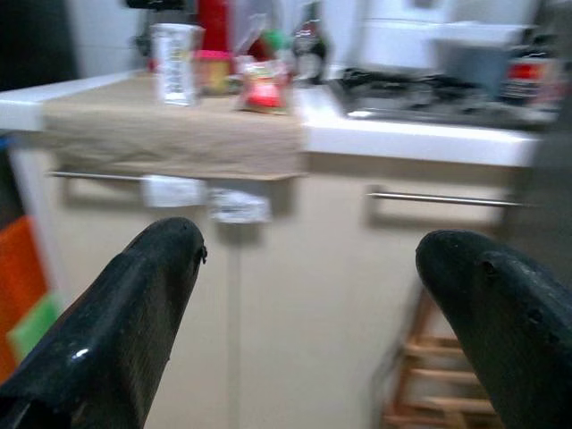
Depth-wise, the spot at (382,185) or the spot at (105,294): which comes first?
spot at (105,294)
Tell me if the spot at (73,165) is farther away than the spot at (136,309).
Yes.
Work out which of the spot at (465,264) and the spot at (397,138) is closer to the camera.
spot at (465,264)
